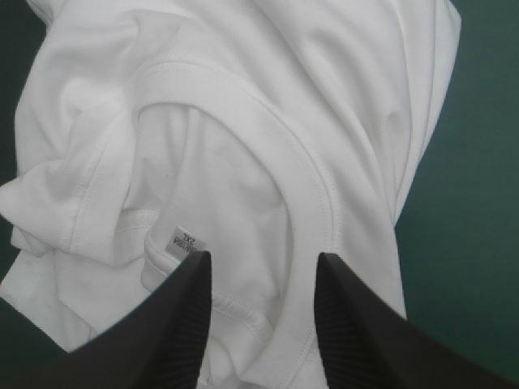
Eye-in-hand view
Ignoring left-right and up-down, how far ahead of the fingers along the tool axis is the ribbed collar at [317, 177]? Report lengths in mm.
Close to 60 mm.
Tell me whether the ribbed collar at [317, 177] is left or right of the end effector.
Right, judging by the image.
